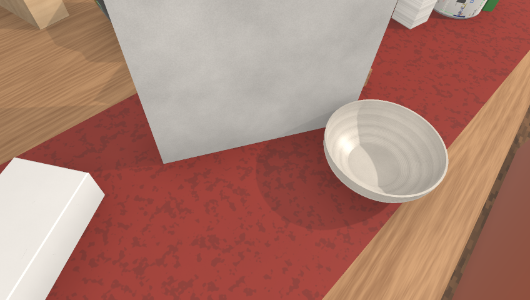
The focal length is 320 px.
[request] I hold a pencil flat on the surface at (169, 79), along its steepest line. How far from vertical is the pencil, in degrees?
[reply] 0
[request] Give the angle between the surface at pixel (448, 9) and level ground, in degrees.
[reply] 90
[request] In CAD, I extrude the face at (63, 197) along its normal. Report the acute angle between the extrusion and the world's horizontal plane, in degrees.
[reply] 90
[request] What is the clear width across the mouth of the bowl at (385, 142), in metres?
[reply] 0.10
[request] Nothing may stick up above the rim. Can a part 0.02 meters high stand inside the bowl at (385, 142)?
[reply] yes
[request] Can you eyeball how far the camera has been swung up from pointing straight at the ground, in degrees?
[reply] 36
